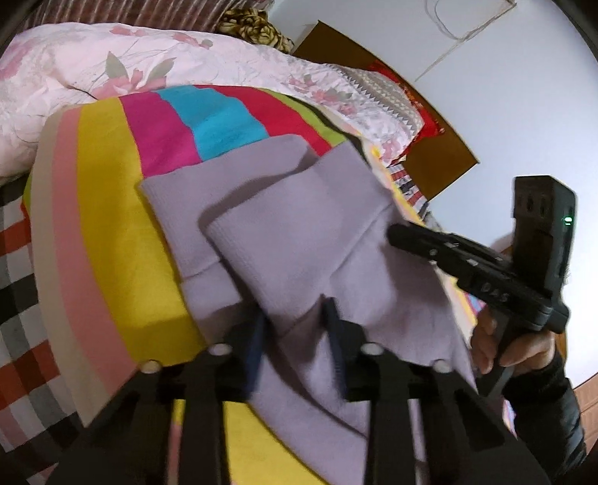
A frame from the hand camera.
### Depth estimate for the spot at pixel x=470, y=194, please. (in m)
1.223 m.

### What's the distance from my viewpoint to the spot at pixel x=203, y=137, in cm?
15.0 cm.

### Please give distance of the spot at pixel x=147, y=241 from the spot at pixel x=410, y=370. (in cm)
12.7 cm.

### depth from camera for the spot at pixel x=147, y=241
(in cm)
10.2 cm.

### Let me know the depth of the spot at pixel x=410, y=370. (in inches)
2.5 in.

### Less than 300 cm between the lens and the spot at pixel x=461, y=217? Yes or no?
Yes.

